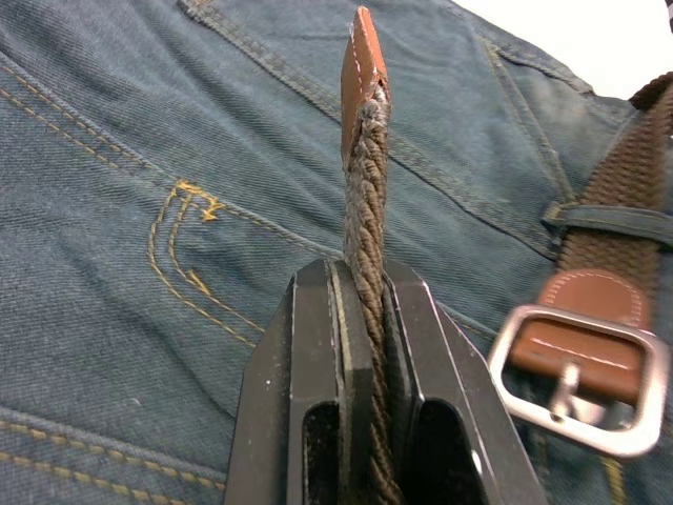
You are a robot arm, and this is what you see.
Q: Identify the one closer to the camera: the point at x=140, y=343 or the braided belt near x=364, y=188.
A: braided belt near x=364, y=188
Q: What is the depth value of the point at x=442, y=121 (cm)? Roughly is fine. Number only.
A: 21
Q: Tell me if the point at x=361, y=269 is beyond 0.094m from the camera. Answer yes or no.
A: No
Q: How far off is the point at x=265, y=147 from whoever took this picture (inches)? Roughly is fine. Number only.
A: 7
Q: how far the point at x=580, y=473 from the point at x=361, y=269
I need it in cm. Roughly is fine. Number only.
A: 11
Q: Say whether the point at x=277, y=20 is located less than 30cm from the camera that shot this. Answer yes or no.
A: Yes
